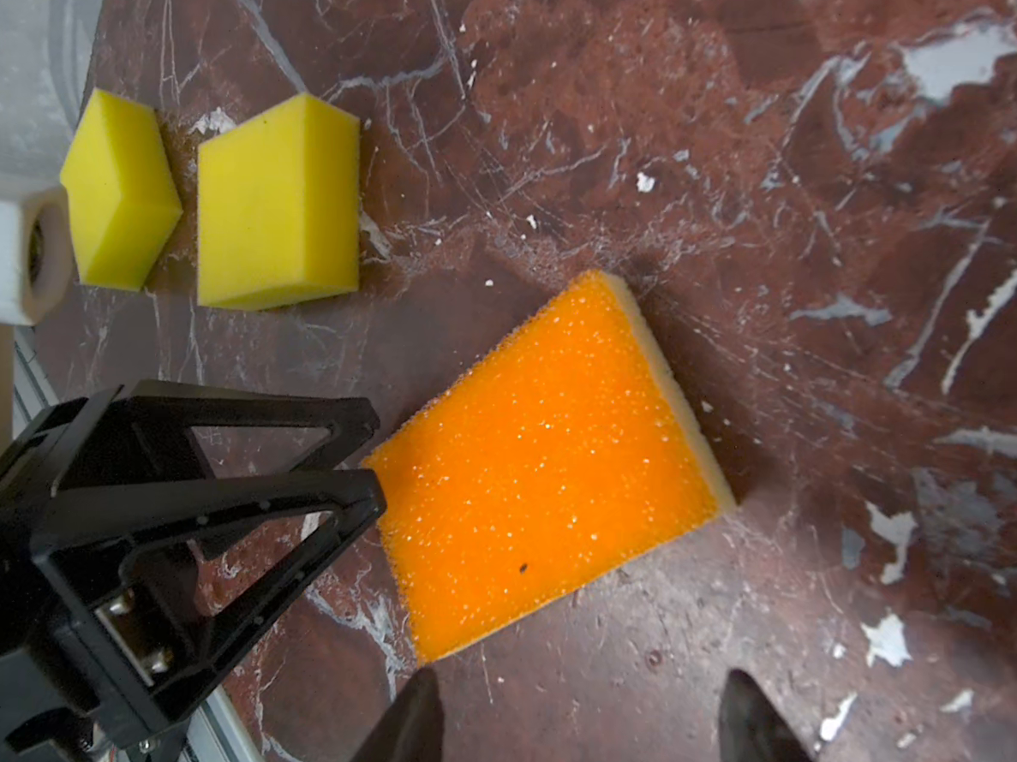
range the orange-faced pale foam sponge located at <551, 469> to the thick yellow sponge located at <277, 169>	17.0 centimeters
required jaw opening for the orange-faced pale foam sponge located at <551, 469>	6.9 centimeters
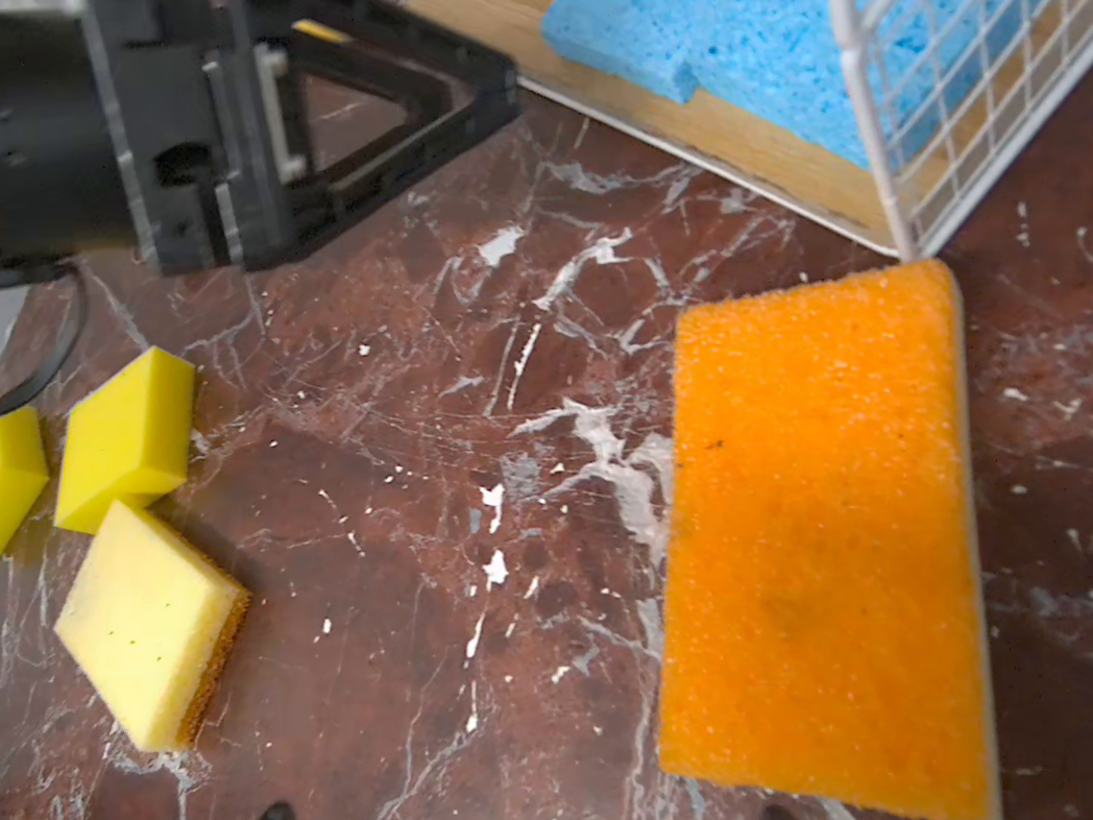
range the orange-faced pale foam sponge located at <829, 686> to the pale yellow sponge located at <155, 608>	28.1 centimeters
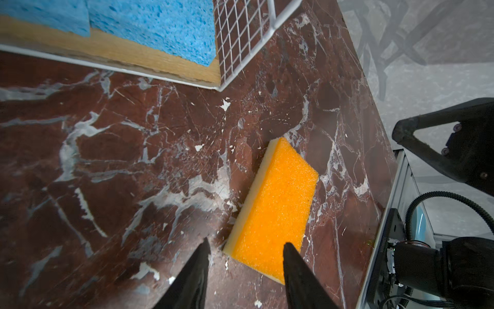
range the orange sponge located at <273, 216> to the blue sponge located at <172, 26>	16.1 centimeters
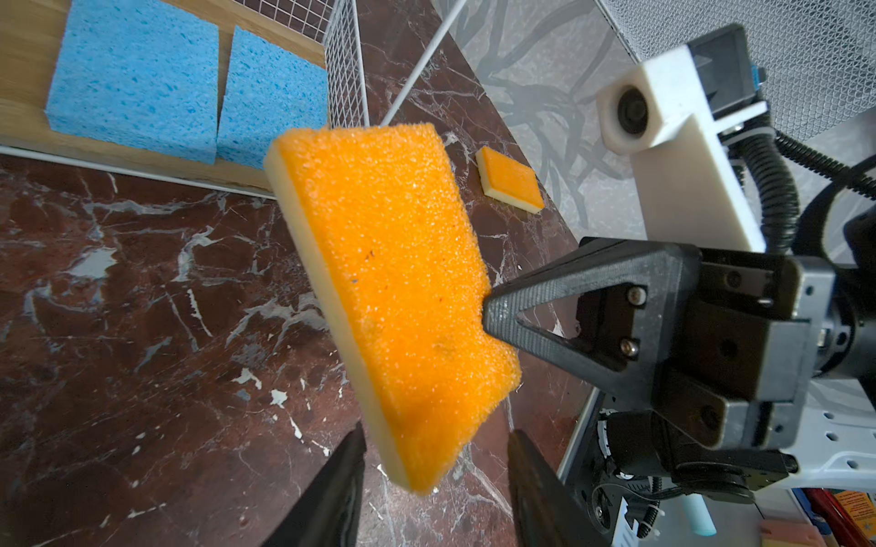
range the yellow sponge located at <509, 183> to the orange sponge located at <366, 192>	37.9 centimeters
